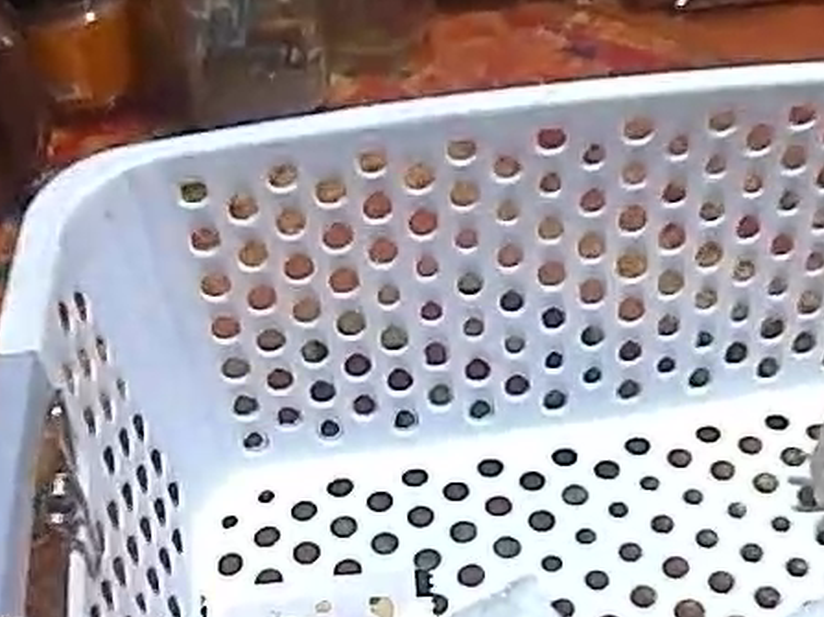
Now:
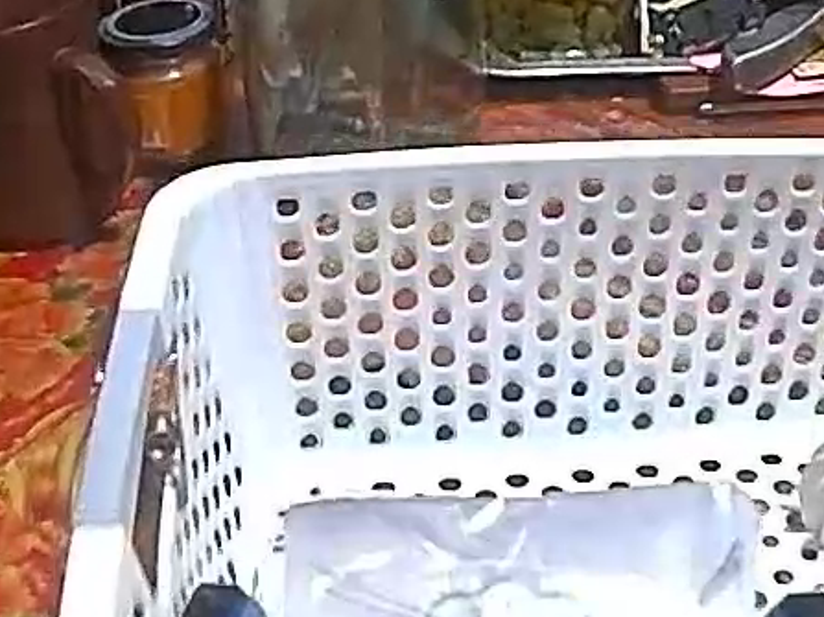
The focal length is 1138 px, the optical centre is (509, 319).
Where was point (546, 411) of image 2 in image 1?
[518, 388]
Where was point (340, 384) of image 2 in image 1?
[280, 377]
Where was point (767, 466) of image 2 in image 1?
[773, 432]
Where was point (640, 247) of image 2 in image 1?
[614, 201]
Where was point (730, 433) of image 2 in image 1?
[729, 397]
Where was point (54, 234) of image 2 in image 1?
out of view
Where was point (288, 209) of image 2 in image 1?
[196, 194]
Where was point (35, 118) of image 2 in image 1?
out of view
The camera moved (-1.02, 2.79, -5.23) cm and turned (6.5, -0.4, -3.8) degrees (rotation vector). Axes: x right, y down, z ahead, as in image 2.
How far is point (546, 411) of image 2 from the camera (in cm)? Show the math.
In image 1: (518, 388)
Lens distortion: small
With the camera's turn undone = (518, 388) rotated by (-6.5, 0.4, 3.8) degrees = (517, 520)
Disparity in y = 520 - 411 = 109 px
Pixels from centre = 520 - 319 = 201 px
Depth = (focal length * move down - pixels from centre * move ahead) / disparity = (1138 * 2.79 - 201 * (-5.23)) / 109 = (3175.02 - (-1051.23)) / 109 = 4226.25 / 109 = 38.8 cm
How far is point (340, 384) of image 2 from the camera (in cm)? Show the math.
In image 1: (280, 377)
Lens distortion: small
With the camera's turn undone = (280, 377) rotated by (-6.5, 0.4, 3.8) degrees = (278, 492)
Disparity in y = 492 - 384 = 108 px
Pixels from centre = 492 - 319 = 173 px
Depth = (focal length * move down - pixels from centre * move ahead) / disparity = (1138 * 2.79 - 173 * (-5.23)) / 108 = (3175.02 - (-904.79)) / 108 = 4079.81 / 108 = 37.8 cm
